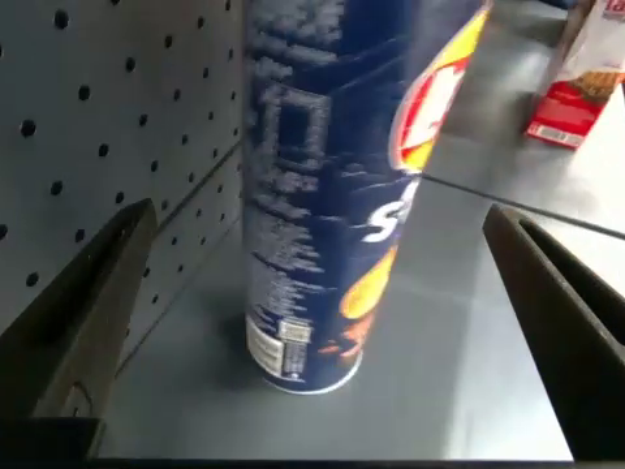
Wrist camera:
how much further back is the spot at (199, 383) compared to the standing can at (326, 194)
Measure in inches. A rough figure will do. 3 inches
